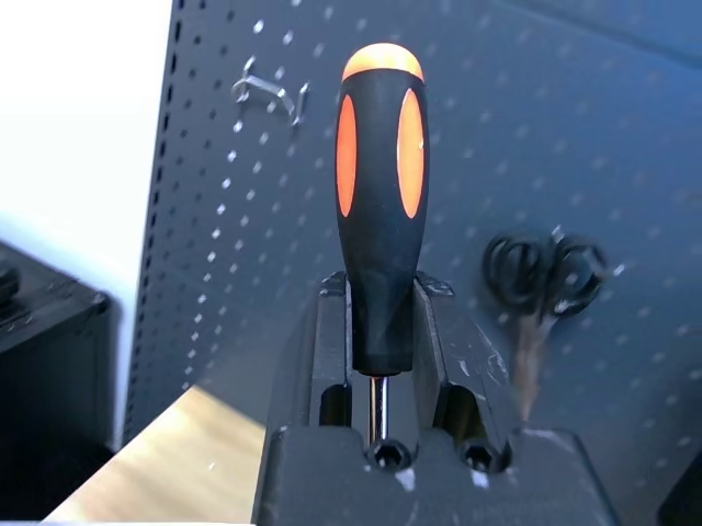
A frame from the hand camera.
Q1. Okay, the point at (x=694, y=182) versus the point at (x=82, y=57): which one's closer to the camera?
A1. That's the point at (x=694, y=182).

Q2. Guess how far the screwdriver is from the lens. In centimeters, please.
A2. Roughly 11.3 cm.

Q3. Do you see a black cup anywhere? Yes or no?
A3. no

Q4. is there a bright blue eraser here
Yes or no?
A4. no

